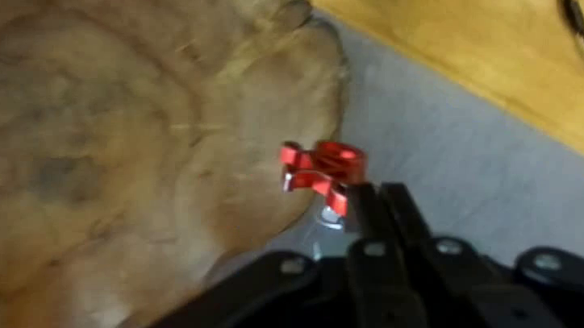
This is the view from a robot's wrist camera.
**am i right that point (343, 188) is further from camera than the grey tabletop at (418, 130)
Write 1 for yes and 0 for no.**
0

